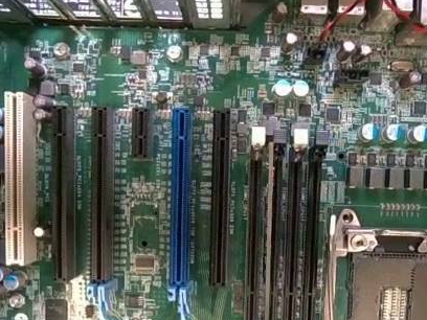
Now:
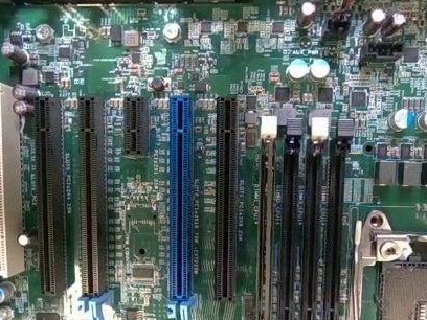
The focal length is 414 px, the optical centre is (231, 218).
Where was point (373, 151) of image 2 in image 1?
[344, 158]
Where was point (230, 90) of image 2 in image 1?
[224, 104]
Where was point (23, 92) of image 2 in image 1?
[43, 101]
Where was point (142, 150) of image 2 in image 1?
[148, 154]
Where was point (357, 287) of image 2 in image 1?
[331, 274]
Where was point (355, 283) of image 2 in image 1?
[330, 271]
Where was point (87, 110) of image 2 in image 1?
[100, 118]
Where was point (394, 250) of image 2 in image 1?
[362, 242]
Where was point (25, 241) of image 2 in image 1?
[41, 232]
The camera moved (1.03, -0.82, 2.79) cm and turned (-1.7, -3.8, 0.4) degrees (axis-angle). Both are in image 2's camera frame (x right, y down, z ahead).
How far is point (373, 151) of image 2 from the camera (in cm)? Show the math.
Match in image 1: (344, 158)
Lens distortion: small
With the camera's turn undone = (344, 158) rotated by (1.7, 3.8, -0.4) degrees = (374, 143)
Parallax in y = 143 − 151 = -8 px, too small to triangulate
Depth ≈ 18.2 cm
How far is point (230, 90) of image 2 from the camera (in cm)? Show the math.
Match in image 1: (224, 104)
Lens distortion: small
With the camera's turn undone = (224, 104) rotated by (1.7, 3.8, -0.4) degrees = (251, 91)
Parallax in x = 251 − 230 = 21 px
Pixels from centre = 251 − 231 = 20 px
Depth = (focal length × move right − pixels from centre × move ahead) / parallax = (414 × 1.03 − 20 × 2.79) / 21 = (426.42 − 55.8) / 21 = 370.62 / 21 = 17.6 cm
